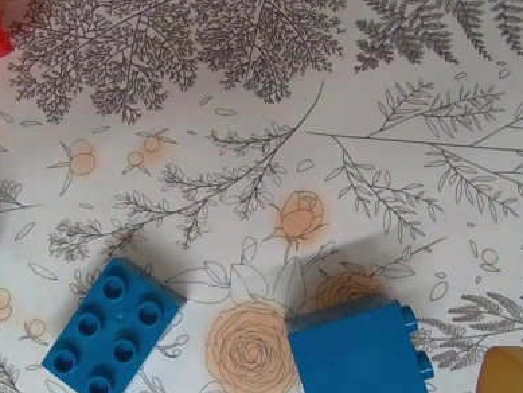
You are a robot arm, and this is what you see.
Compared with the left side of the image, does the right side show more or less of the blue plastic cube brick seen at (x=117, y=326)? Less.
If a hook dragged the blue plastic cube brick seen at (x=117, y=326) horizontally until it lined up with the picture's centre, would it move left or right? Right.
